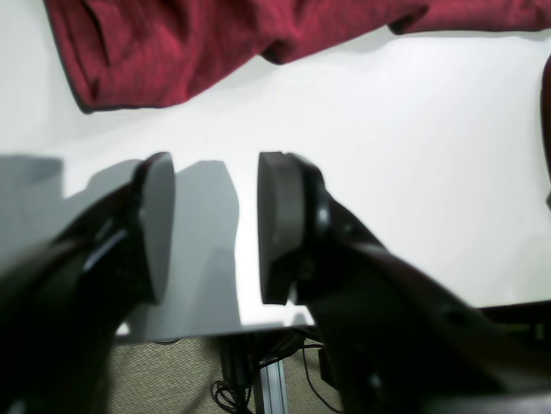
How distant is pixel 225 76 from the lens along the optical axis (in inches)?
5.51

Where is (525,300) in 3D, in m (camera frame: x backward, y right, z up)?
(-0.199, 0.126, -0.047)

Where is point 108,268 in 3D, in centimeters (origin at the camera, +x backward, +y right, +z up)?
(-7.5, -3.7, -1.4)

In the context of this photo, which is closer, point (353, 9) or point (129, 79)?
point (129, 79)

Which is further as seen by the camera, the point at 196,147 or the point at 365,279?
the point at 196,147

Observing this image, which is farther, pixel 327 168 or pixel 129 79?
pixel 327 168

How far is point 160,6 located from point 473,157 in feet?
0.538

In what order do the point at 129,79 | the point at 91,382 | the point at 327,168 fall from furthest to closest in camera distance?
the point at 327,168 > the point at 129,79 > the point at 91,382

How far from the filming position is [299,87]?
160mm

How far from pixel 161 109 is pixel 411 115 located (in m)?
0.119

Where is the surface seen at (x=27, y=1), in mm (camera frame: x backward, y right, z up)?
(-121, -93, 78)

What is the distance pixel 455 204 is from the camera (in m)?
0.186

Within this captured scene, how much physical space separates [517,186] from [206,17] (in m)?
0.178

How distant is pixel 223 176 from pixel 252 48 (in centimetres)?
5.1

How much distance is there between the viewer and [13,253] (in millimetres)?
112

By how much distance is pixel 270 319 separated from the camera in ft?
0.479

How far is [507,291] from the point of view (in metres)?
0.194

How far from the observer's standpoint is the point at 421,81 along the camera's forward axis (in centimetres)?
18.6

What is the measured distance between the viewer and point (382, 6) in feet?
0.539

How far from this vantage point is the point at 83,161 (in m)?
0.124

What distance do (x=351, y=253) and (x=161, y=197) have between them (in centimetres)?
5.3

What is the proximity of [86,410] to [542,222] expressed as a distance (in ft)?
0.746

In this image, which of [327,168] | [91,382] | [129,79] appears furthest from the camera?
[327,168]
